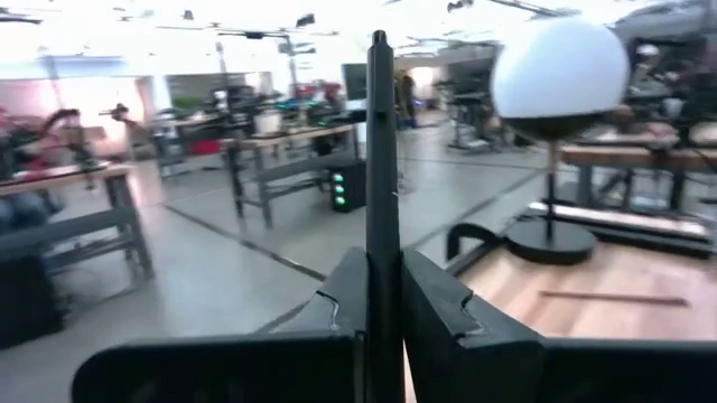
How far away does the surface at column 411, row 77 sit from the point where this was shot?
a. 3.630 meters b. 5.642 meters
b
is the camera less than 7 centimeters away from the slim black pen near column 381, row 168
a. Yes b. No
b
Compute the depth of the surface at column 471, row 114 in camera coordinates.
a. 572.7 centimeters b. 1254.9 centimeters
a
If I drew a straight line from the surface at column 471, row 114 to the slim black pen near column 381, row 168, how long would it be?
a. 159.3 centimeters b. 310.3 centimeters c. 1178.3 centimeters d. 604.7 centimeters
d
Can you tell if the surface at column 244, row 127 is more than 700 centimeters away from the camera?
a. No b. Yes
a
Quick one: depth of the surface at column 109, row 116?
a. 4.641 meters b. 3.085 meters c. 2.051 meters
a
